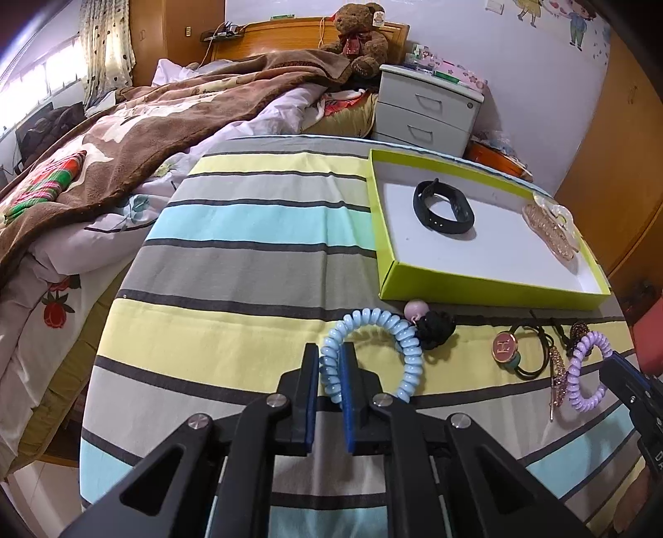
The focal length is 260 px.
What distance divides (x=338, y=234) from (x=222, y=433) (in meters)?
0.155

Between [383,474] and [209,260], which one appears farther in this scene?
[209,260]

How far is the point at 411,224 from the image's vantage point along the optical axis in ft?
0.657

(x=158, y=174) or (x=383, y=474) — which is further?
(x=158, y=174)

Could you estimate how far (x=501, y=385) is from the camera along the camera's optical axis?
127 millimetres

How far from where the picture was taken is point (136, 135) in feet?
1.305

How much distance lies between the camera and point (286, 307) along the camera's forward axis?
0.149 metres

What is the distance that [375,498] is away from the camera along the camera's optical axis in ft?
0.294

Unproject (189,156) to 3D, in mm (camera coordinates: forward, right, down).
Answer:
(372, -253, -235)

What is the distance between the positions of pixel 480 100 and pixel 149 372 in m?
1.070

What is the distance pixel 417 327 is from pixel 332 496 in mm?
99

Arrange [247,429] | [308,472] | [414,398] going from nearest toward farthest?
[247,429]
[308,472]
[414,398]

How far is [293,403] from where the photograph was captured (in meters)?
0.078

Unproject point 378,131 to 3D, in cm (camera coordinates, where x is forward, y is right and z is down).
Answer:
(90.5, 20.9, -63.4)

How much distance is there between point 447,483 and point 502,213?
29.0 cm

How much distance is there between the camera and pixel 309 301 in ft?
0.502

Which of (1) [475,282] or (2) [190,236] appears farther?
(2) [190,236]

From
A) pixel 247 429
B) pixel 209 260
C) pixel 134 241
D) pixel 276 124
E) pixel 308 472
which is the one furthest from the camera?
pixel 276 124

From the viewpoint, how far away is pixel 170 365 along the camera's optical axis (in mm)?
120

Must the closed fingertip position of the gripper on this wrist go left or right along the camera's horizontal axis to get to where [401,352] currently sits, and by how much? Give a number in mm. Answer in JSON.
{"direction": "right", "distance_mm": 42}

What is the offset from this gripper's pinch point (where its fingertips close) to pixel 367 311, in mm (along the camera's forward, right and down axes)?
(2, 21, -21)

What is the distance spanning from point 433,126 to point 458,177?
2.565ft

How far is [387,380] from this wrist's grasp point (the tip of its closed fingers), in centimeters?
3.6

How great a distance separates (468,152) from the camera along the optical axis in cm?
96.1

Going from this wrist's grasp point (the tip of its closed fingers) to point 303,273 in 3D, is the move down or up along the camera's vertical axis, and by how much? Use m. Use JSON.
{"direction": "up", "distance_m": 0.042}

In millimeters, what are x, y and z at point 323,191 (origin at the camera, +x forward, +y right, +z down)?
(219, -4, -84)

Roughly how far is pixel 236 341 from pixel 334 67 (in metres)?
1.137
